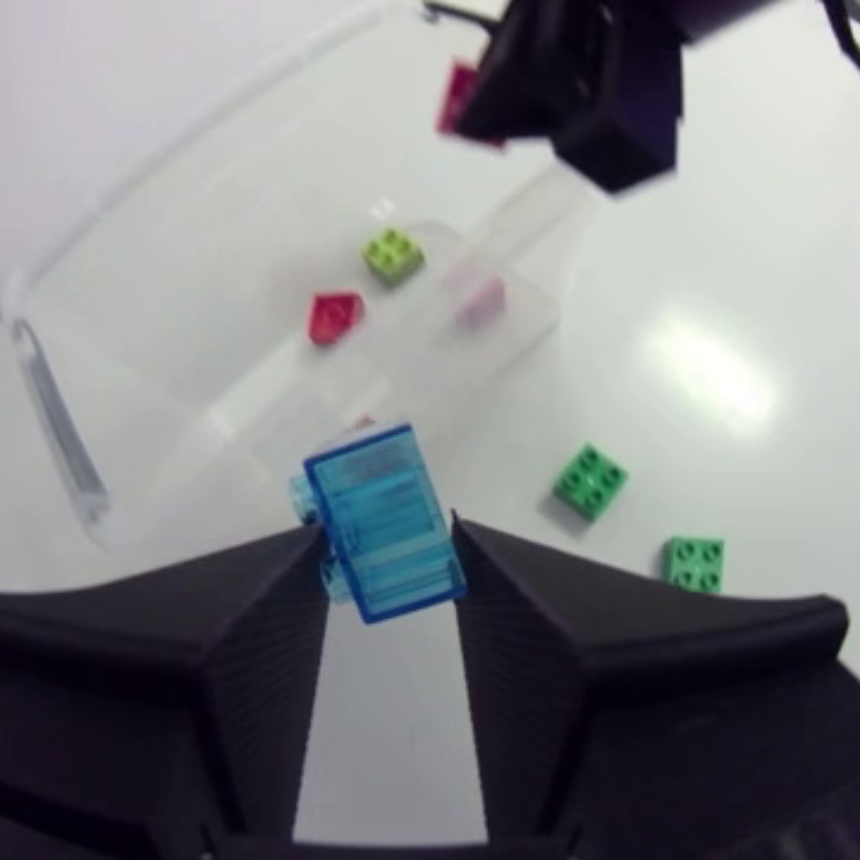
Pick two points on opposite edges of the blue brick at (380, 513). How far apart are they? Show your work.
Actual span ≈ 3.5 cm
Endpoints: (357, 439), (411, 610)
Apparent span = √((411 - 357)² + (610 - 439)²) = 179 px
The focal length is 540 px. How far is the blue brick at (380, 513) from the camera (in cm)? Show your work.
Depth = focal length · actual span / apparent span = 540 · 3.5 / 179 = 10.6 cm
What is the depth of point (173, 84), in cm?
47.4
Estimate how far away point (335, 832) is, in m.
0.240
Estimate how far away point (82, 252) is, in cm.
49.8
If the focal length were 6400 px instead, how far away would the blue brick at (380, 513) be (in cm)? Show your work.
Depth = focal length · actual span / apparent span = 6400 · 3.5 / 179 = 125.1 cm
